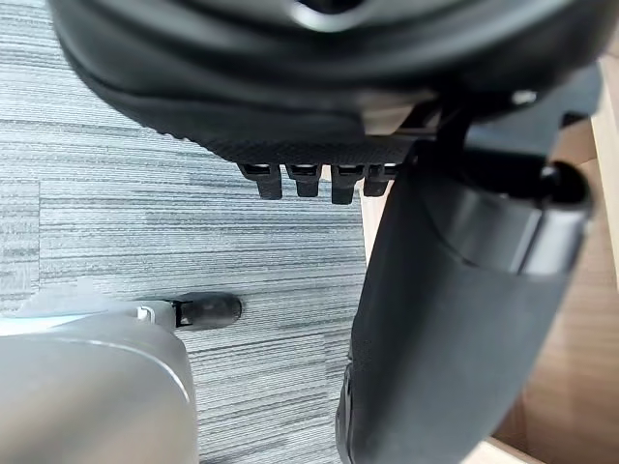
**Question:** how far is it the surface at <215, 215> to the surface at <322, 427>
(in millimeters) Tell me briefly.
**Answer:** About 488 millimeters apart.

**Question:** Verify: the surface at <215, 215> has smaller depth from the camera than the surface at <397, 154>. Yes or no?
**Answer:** no

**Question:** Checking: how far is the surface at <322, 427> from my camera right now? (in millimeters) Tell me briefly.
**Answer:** Depth: 601 millimeters.

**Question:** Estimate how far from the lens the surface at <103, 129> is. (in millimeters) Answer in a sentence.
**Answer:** The camera is 519 millimeters from the surface at <103, 129>.

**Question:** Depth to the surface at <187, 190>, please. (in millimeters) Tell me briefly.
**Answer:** Somewhere near 558 millimeters.

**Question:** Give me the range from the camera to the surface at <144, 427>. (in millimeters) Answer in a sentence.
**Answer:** It's about 123 millimeters away.

